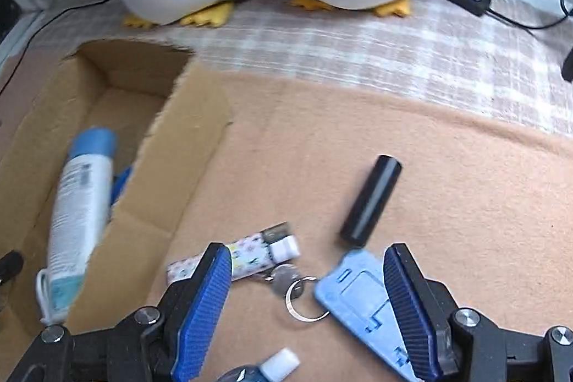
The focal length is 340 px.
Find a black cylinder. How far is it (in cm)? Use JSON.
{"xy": [364, 216], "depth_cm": 17.7}
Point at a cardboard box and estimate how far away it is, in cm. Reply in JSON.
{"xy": [156, 121], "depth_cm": 16.6}
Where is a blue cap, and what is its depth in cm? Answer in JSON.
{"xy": [95, 141], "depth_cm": 21.6}
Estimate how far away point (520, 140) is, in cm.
19.0
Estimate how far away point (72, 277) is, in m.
0.154
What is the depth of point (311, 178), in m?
0.209
